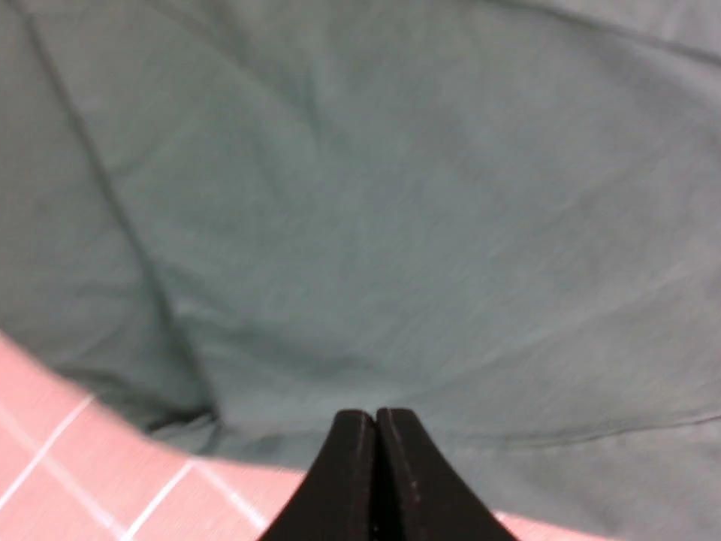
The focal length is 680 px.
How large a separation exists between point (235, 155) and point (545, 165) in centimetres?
11.8

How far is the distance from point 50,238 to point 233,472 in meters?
0.121

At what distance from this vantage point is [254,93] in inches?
10.74

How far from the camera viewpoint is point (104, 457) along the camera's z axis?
25.7 centimetres

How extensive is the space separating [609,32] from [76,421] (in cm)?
24.7

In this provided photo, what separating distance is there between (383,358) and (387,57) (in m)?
0.116

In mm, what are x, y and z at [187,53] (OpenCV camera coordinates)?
(-71, -89, 281)

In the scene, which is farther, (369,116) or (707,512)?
(369,116)

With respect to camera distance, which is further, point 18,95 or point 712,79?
point 18,95

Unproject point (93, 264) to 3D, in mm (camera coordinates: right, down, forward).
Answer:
(-106, -3, 271)

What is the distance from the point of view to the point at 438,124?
0.258 meters

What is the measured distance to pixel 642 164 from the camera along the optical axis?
0.803ft

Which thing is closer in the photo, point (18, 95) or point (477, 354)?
point (477, 354)

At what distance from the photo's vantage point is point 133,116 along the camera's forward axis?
27.9 cm

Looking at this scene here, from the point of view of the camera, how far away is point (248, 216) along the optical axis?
26.3cm

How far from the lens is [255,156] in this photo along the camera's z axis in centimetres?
26.7

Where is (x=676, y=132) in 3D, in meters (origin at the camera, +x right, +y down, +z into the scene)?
(0.112, -0.049, 0.245)

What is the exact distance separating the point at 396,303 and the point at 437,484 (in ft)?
0.531

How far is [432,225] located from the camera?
252 mm

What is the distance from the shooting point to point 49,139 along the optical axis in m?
0.285

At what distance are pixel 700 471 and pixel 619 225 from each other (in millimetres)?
86
